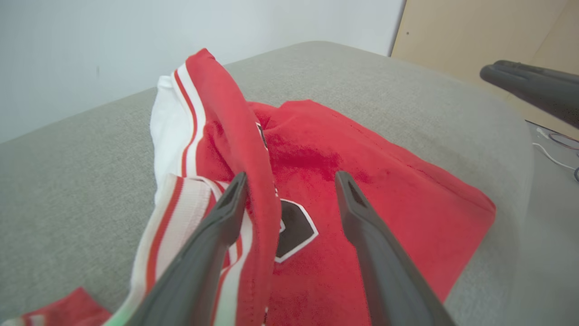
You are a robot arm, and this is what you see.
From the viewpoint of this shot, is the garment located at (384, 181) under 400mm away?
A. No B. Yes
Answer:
B.
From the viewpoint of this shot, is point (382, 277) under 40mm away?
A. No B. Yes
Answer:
A.
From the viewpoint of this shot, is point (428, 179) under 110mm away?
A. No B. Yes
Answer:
A.
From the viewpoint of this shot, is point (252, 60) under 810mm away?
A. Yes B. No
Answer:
A.
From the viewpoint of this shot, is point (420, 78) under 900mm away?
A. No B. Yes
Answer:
B.
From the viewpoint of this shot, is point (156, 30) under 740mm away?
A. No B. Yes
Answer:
B.
